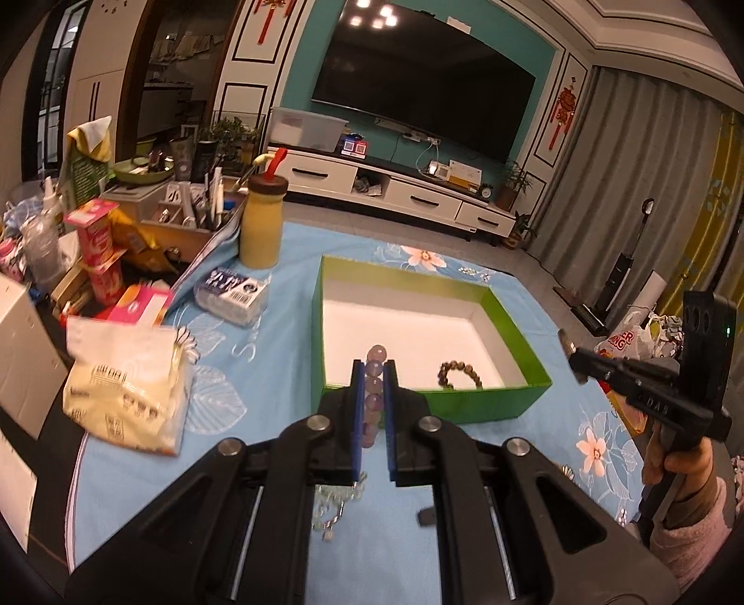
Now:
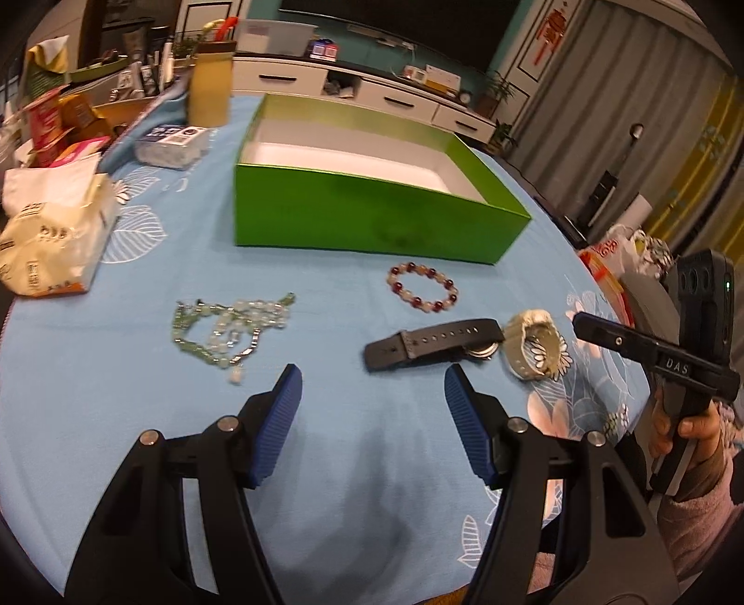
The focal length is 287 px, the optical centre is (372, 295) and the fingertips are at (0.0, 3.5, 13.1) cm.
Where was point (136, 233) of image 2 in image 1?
[217, 404]
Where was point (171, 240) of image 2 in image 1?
[252, 415]
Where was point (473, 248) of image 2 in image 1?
[501, 411]
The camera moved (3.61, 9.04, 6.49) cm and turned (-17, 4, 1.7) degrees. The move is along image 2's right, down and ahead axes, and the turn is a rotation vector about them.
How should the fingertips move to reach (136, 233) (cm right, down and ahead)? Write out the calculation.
In image 1: (217, 404)
Lens distortion: too large to triangulate
Estimated depth ≈ 17.9 cm
Right of the camera ≈ -20.2 cm
Down from the camera ≈ -5.3 cm
From the fingertips = (right, down, depth) - fingertips = (-20.2, -5.3, 17.9) - (0.0, 3.5, 13.1) = (-20.2, -8.8, 4.8) cm
Would closing now pinch that exact spot? no
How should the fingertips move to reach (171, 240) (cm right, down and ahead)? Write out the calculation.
In image 1: (252, 415)
Lens distortion: too large to triangulate
Estimated depth ≈ 18.9 cm
Right of the camera ≈ -16.4 cm
Down from the camera ≈ -4.5 cm
From the fingertips = (right, down, depth) - fingertips = (-16.4, -4.5, 18.9) - (0.0, 3.5, 13.1) = (-16.4, -8.0, 5.8) cm
Would closing now pinch that exact spot? no
